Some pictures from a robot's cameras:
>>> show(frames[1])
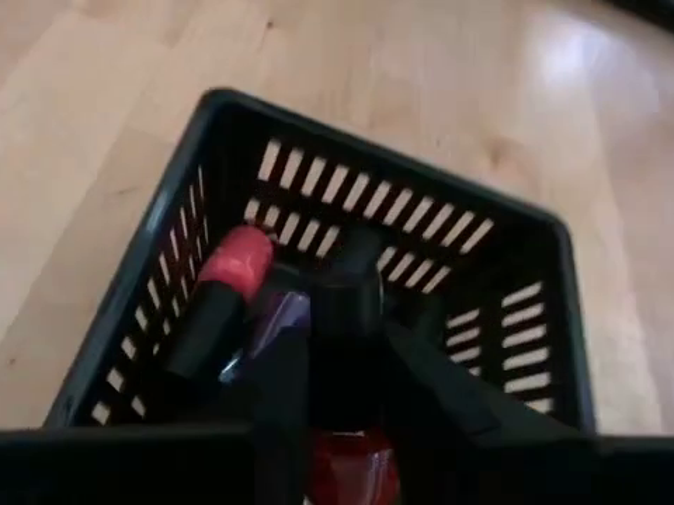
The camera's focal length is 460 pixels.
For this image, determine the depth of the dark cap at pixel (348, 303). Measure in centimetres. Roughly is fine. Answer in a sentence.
The depth is 9 cm.

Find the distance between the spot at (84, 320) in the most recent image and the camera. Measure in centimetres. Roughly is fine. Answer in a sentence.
Its depth is about 13 cm.

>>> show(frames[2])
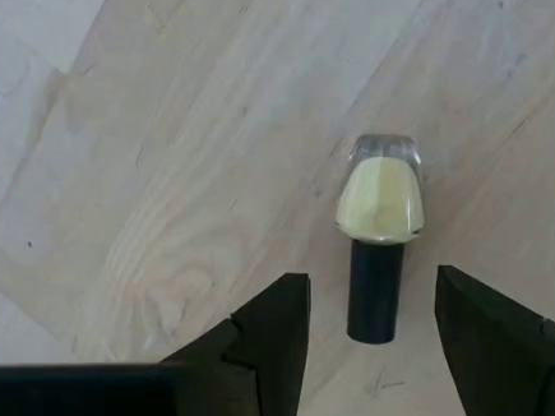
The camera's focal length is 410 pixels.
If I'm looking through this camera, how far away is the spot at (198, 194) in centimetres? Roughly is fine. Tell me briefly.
Maybe 16 cm.

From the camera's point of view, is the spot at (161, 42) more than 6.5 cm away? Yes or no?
yes

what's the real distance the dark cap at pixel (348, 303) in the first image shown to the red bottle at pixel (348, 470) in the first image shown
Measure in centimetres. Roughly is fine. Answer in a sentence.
It's about 3 cm.

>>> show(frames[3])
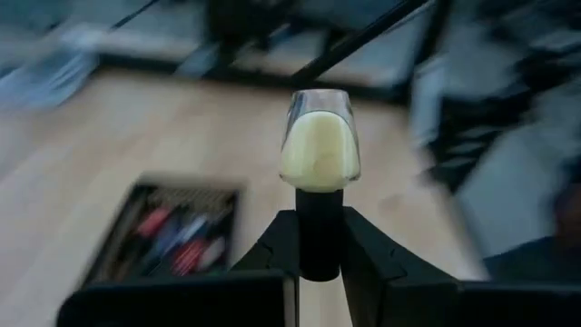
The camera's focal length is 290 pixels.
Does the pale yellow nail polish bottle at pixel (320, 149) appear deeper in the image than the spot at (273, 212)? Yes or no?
no

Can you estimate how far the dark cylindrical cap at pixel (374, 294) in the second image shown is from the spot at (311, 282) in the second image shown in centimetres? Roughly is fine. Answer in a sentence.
It comes to 3 cm.

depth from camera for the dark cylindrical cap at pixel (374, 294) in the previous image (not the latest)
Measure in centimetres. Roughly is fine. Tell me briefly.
Estimated at 12 cm.

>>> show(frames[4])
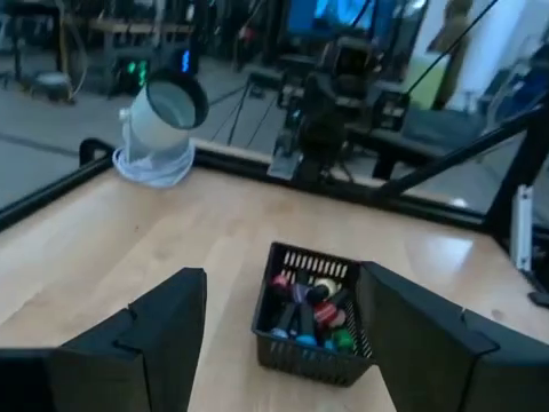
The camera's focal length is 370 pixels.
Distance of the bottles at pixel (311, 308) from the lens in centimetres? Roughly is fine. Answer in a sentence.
It's about 38 cm away.

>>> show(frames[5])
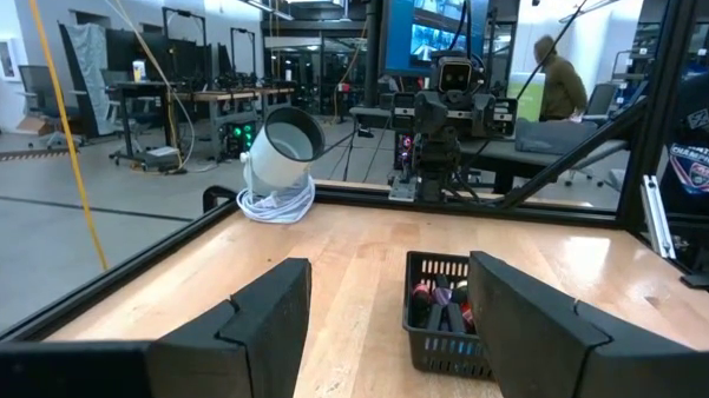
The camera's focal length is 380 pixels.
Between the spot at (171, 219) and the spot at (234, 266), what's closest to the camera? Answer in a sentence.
The spot at (234, 266) is closer.

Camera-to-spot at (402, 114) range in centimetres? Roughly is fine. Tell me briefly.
Close to 57 cm.

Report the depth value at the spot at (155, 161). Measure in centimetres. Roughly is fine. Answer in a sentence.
The camera is 396 cm from the spot at (155, 161).

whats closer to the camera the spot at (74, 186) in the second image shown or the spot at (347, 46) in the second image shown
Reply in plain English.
Going with the spot at (347, 46) in the second image shown.

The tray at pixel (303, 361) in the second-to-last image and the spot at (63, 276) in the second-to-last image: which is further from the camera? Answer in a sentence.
The spot at (63, 276) in the second-to-last image is deeper.

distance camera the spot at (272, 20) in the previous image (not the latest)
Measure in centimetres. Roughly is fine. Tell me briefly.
Looks like 121 cm.

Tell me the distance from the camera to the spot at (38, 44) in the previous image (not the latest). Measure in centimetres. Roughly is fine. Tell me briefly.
Close to 391 cm.

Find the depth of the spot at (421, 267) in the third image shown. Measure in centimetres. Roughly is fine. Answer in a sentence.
That's 6 cm.

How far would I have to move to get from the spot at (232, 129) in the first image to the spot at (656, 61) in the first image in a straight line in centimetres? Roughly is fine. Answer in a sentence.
I'd say 37 cm.

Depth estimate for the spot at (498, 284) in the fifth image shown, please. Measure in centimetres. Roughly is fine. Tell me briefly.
Roughly 9 cm.

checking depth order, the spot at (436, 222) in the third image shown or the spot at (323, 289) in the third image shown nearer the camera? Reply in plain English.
Looks like the spot at (323, 289) in the third image shown.

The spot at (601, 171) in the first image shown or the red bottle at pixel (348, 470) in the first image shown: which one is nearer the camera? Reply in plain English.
The red bottle at pixel (348, 470) in the first image shown.

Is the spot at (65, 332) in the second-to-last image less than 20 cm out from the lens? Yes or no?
no

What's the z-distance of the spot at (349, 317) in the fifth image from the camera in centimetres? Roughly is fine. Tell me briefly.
Approximately 42 cm.

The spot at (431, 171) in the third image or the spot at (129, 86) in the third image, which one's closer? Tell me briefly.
the spot at (431, 171) in the third image

